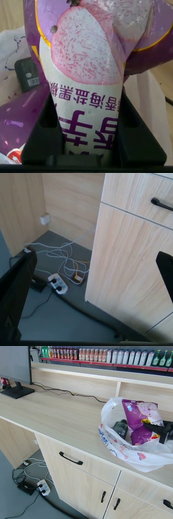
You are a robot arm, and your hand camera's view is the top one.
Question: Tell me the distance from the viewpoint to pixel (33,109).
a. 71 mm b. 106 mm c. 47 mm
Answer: b

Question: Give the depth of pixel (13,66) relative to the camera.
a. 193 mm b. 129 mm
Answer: a

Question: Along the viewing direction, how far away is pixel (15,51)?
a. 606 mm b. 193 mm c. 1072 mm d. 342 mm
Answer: b

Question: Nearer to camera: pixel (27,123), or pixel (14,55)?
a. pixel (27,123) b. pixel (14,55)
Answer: a

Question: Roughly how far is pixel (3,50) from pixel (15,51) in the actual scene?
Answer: 15 mm

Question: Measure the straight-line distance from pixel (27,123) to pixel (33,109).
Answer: 11 mm

